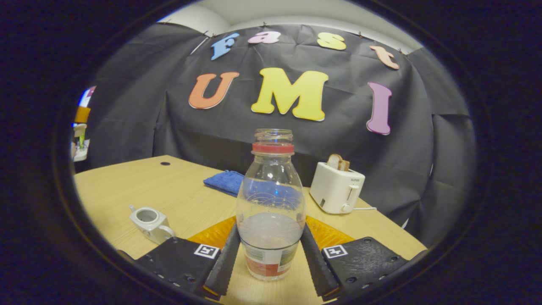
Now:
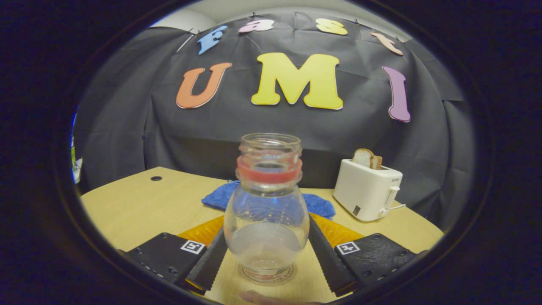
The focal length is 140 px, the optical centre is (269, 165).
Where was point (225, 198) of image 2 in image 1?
[222, 180]
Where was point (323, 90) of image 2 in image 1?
[310, 104]
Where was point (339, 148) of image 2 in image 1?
[318, 153]
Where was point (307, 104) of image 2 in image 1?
[295, 115]
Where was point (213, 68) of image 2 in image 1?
[223, 75]
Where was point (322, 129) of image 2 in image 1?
[305, 136]
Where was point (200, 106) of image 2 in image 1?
[210, 108]
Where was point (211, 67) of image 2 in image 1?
[222, 75]
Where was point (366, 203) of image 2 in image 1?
[329, 196]
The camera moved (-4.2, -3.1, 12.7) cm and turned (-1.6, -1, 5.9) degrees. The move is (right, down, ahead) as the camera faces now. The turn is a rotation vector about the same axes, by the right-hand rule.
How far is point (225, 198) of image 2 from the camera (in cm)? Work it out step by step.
Same point in image 1: (222, 180)
Lens distortion: too large to triangulate
Depth by eye ≈ 33.5 cm
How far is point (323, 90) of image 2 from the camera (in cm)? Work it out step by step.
Same point in image 1: (310, 104)
Lens distortion: too large to triangulate
Depth by eye ≈ 46.3 cm
